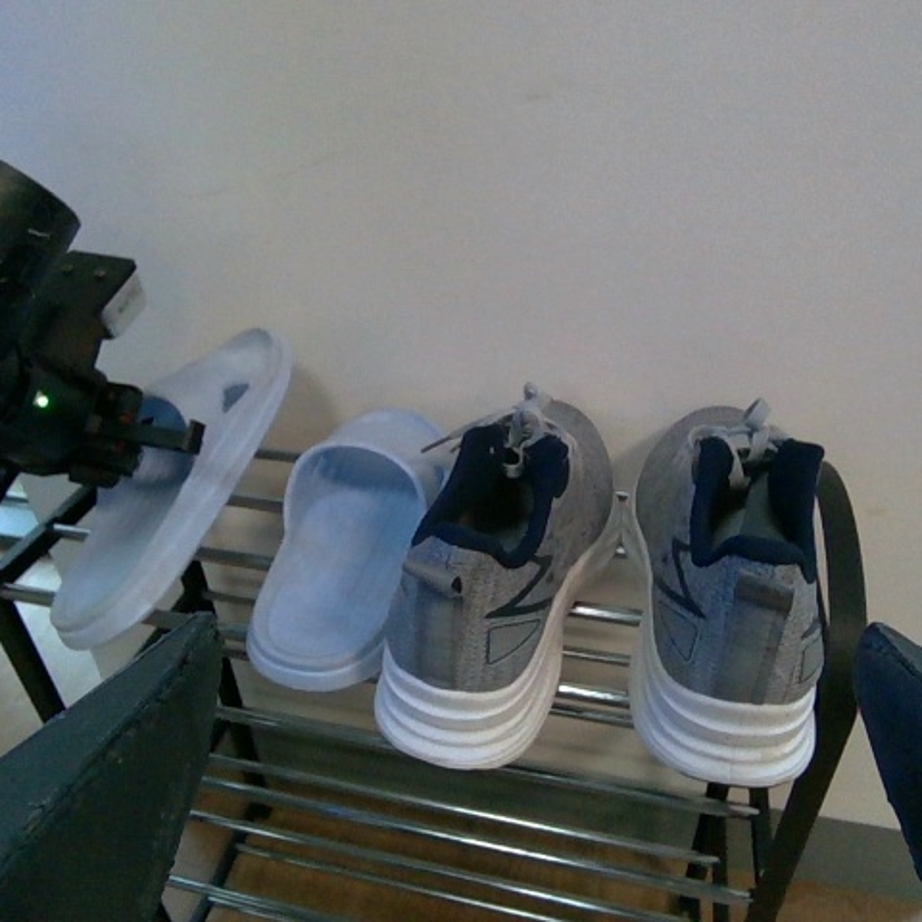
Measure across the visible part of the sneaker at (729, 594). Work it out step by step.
Real size ~ 7.4 cm
Edge pixels: (650, 595), (817, 593)
Size in pixels = sqrt((817 - 650)**2 + (595 - 593)**2) = 167 px
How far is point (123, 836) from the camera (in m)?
0.08
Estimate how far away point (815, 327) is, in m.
0.49
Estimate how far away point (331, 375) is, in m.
0.57
